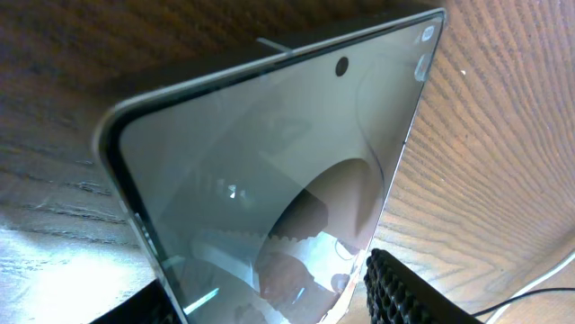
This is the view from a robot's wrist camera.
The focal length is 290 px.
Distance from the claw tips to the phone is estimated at 4.7cm.
